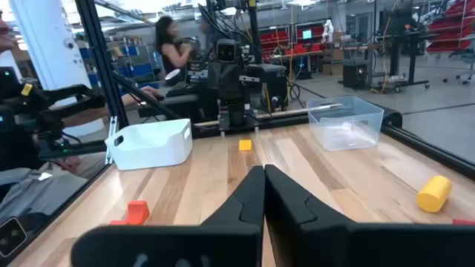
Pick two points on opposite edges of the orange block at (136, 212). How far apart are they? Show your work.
Actual size ≈ 3.2 cm
Edge pixels: (128, 212), (148, 212)
Size in the image = 148 − 128 = 20 px
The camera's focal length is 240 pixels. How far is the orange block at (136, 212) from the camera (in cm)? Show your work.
Distance = focal length × actual size / size in the image = 240 × 3.2 / 20 = 38.4 cm
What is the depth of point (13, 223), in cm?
36.0
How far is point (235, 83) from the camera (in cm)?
57.4
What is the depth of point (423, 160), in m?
0.463
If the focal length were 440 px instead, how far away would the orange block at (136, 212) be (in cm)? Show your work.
Distance = focal length × actual size / size in the image = 440 × 3.2 / 20 = 70.4 cm
